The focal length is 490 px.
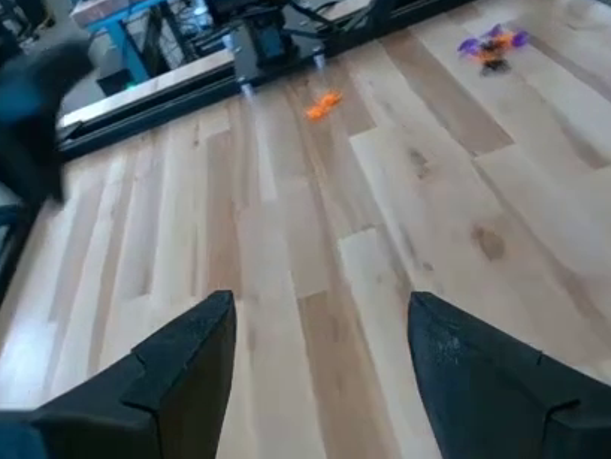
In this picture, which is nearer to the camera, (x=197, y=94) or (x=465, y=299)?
(x=465, y=299)

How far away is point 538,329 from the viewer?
0.308 meters

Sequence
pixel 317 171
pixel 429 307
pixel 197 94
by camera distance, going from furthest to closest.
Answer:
1. pixel 197 94
2. pixel 317 171
3. pixel 429 307

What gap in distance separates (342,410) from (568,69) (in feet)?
1.300

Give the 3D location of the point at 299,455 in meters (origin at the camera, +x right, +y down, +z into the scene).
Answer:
(-0.004, 0.140, 0.298)

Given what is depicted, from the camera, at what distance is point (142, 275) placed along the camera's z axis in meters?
0.468

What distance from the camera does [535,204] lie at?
37.9 centimetres

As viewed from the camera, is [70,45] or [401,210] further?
[401,210]

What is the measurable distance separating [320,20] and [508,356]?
0.687 metres

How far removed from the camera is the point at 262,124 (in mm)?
600

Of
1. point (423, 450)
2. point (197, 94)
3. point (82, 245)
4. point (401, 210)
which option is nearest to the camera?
point (423, 450)

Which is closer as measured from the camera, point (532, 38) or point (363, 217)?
point (363, 217)

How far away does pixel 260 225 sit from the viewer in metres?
0.465

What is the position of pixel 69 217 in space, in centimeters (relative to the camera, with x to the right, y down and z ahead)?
(-29.6, -1.5, 59.1)

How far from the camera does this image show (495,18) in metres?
0.599

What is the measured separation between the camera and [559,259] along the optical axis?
338mm

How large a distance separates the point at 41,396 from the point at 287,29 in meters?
0.535

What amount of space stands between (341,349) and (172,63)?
2347 mm

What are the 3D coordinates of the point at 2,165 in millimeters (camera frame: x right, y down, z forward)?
(-186, -39, 286)

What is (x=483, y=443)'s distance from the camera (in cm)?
7.6

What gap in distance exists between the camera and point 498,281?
34.1 cm

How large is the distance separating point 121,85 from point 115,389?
2.279 metres

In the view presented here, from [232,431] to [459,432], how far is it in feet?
0.890
